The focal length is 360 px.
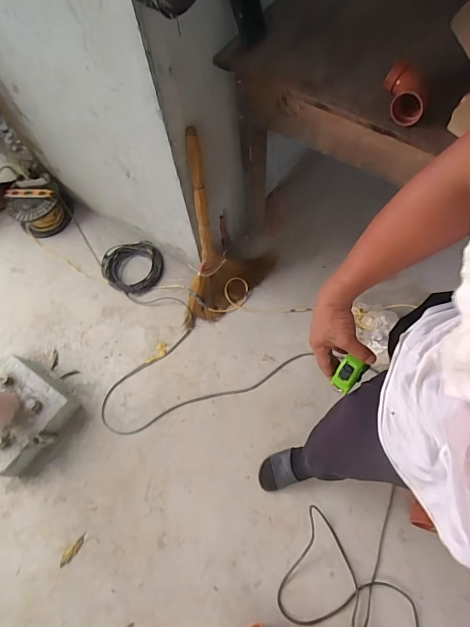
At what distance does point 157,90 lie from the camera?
78.1cm

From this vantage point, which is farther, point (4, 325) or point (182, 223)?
point (4, 325)

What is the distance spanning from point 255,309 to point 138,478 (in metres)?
0.71

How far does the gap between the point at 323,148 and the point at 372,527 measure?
1.09 m

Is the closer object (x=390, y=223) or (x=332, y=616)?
(x=390, y=223)

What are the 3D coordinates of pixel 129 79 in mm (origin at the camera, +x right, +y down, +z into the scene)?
(-233, -518, 798)

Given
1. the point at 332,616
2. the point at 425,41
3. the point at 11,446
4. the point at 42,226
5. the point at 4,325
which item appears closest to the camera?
the point at 425,41

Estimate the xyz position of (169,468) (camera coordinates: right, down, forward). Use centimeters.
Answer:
(-21.4, 50.5, 117.6)

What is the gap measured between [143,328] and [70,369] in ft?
0.97

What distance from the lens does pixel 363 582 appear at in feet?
3.38

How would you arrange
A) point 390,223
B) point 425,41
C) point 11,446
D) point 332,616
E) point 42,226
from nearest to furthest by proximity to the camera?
1. point 390,223
2. point 425,41
3. point 332,616
4. point 11,446
5. point 42,226

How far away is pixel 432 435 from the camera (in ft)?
1.34

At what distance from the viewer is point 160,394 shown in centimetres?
128.0

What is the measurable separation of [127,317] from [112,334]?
0.08 m

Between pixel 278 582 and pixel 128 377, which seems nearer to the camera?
pixel 278 582

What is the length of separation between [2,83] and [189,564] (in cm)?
159.6

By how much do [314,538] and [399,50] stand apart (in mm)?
1340

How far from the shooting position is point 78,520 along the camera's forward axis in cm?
112.1

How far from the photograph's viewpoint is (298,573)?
1051 mm

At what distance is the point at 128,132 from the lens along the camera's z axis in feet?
3.17

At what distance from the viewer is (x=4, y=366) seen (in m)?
1.23

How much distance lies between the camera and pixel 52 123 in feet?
3.79

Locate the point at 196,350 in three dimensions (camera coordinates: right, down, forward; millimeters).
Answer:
(-141, 137, 1327)
